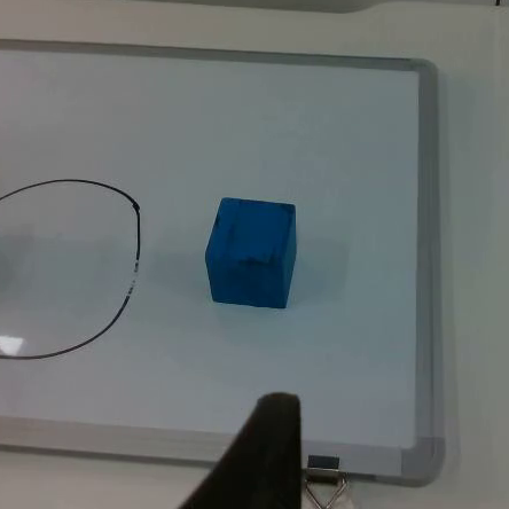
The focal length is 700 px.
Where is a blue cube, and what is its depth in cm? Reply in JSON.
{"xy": [252, 245], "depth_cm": 42.9}
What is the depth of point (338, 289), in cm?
46.9
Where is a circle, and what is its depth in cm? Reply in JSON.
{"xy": [53, 280], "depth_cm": 47.5}
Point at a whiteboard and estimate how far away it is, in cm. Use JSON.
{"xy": [104, 349], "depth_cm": 43.9}
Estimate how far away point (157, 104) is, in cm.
59.8
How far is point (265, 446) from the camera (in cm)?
9.5
